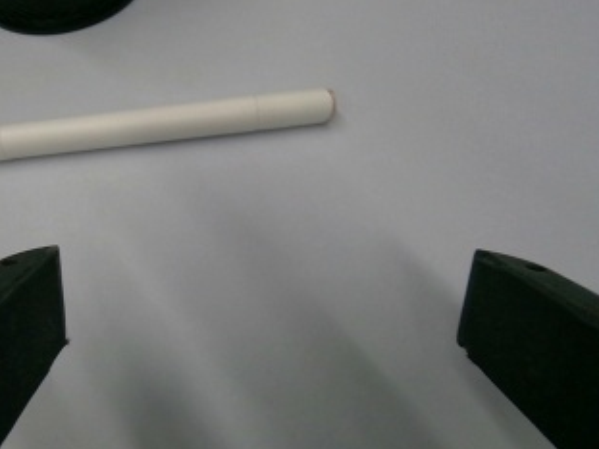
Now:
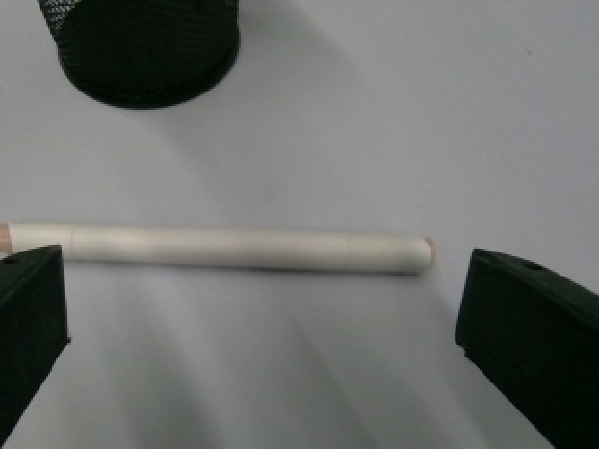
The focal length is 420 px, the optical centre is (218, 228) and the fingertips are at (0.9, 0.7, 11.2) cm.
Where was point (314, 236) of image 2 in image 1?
[222, 102]
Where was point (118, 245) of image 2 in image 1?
[42, 139]
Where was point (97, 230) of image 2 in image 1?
[21, 126]
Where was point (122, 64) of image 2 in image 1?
out of view
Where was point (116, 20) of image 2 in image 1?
out of view
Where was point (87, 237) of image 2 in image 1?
[14, 134]
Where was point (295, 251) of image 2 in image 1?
[206, 117]
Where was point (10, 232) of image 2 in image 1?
out of view
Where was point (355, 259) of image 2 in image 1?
[262, 115]
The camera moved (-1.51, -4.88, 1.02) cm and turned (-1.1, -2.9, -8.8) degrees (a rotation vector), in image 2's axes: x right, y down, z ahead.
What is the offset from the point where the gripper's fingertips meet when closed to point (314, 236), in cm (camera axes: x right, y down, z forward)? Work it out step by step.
Same point in image 1: (222, 102)
Lens distortion: small
Without the rotation = (222, 102) rotated by (1.1, 2.9, 8.8) degrees = (263, 97)
Shift in y = 97 − 236 = -139 px
Pixels from centre = 97 − 228 = -131 px
Depth = (focal length × move down − pixels from centre × move ahead) / shift = (420 × (-4.88) − (-131) × 1.02) / (-139) = (-2049.6 − (-133.62)) / (-139) = -1915.98 / (-139) = 13.8 cm
Right of the camera = (x − centre x) × depth / focal length = (314 − 218) × 13.8 / 420 = 3.2 cm
Down from the camera = (y − centre y) × depth / focal length = (236 − 228) × 13.8 / 420 = 0.3 cm
Offset = (right, down, depth) − fingertips = (3.2, 0.3, 13.8) − (0.9, 0.7, 11.2) = (2.3, -0.4, 2.6) cm
Between the fingers? no
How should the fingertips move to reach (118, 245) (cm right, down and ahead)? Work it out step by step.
Same point in image 1: (42, 139)
Lens distortion: small
Without the rotation = (42, 139) rotated by (1.1, 2.9, 8.8) degrees = (82, 108)
Shift in y = 108 − 245 = -137 px
Pixels from centre = 108 − 228 = -120 px
Depth = (focal length × move down − pixels from centre × move ahead) / shift = (420 × (-4.88) − (-120) × 1.02) / (-137) = (-2049.6 − (-122.4)) / (-137) = -1927.2 / (-137) = 14.1 cm
Right of the camera = (x − centre x) × depth / focal length = (118 − 218) × 14.1 / 420 = -3.4 cm
Down from the camera = (y − centre y) × depth / focal length = (245 − 228) × 14.1 / 420 = 0.6 cm
Offset = (right, down, depth) − fingertips = (-3.4, 0.6, 14.1) − (0.9, 0.7, 11.2) = (-4.3, -0.1, 2.9) cm
Between the fingers? no
